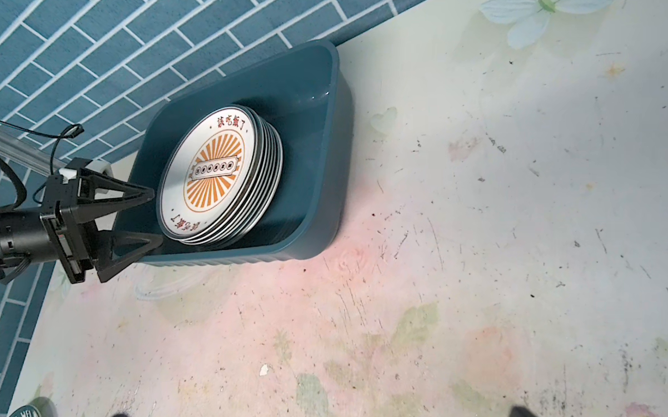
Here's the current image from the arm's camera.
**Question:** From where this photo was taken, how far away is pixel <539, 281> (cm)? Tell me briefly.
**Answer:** Somewhere near 29.9 centimeters.

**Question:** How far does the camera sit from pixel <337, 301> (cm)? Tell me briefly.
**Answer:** I'd estimate 37.9 centimeters.

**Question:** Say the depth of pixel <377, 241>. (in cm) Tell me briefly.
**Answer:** I'd say 38.3 centimeters.

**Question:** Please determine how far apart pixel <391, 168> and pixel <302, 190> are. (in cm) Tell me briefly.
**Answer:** The distance is about 11.3 centimeters.

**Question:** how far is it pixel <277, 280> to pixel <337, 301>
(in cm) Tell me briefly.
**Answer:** The distance is about 8.6 centimeters.

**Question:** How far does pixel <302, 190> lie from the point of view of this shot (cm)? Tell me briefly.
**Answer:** Pixel <302, 190> sits about 45.7 centimeters away.

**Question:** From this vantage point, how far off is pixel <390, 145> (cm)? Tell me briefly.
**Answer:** The depth is 42.2 centimeters.

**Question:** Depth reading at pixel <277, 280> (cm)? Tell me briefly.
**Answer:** Close to 42.9 centimeters.

